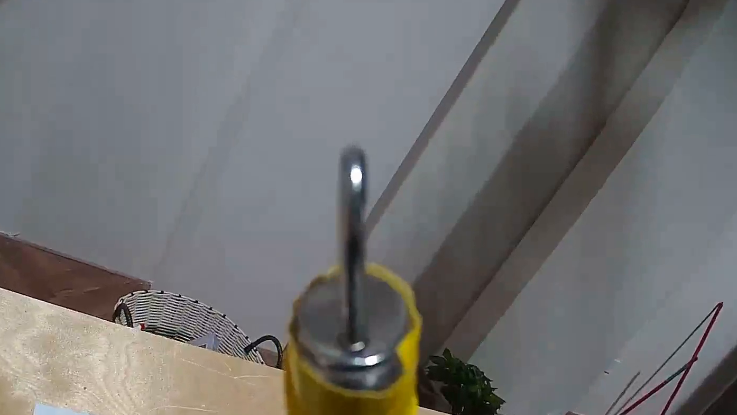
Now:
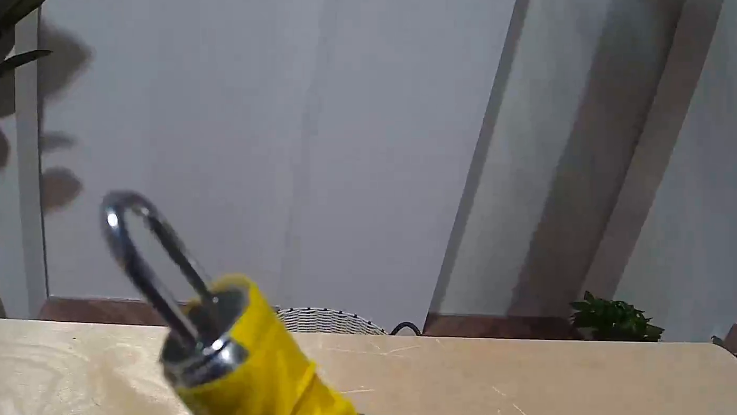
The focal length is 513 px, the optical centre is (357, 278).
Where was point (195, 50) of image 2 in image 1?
[145, 4]
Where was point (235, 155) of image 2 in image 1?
[151, 120]
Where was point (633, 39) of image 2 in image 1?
[554, 137]
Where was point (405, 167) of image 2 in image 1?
[315, 186]
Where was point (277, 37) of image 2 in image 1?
[230, 20]
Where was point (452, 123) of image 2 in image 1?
[371, 159]
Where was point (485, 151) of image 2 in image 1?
[394, 194]
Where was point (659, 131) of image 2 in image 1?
[550, 224]
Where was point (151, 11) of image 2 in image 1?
out of view
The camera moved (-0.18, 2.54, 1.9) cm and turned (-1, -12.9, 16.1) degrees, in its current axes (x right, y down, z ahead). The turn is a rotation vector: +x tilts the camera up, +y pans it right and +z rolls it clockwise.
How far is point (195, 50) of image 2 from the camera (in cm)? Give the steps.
In image 1: (145, 4)
Lens distortion: too large to triangulate
Depth: about 144.1 cm
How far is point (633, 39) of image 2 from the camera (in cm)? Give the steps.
In image 1: (554, 137)
Lens distortion: too large to triangulate
Depth: about 174.3 cm
